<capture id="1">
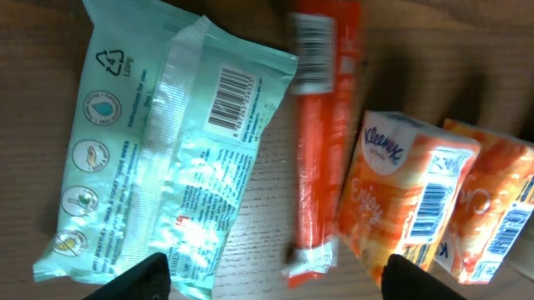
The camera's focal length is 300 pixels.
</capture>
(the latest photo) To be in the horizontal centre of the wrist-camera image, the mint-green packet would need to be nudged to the right.
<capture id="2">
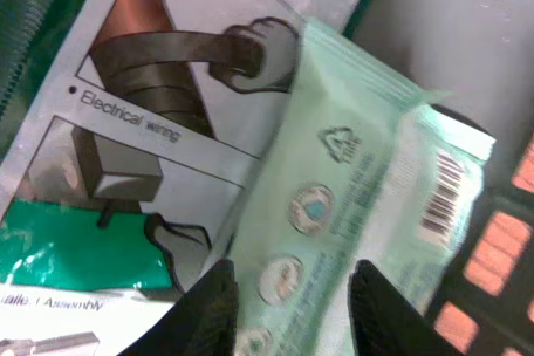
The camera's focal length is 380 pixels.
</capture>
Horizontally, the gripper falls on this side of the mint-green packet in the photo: left
